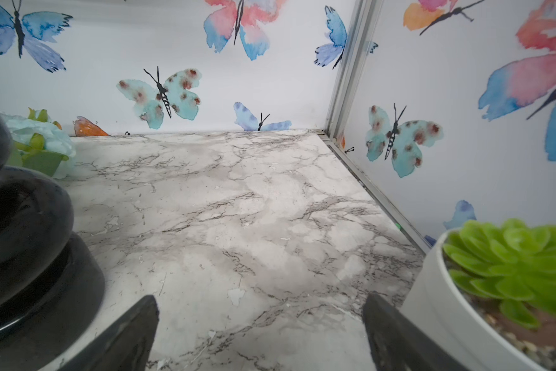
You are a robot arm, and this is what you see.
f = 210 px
| the black vase left-right offset | left 12.4cm |
| tool tip to the black vase along axis | 1.8cm |
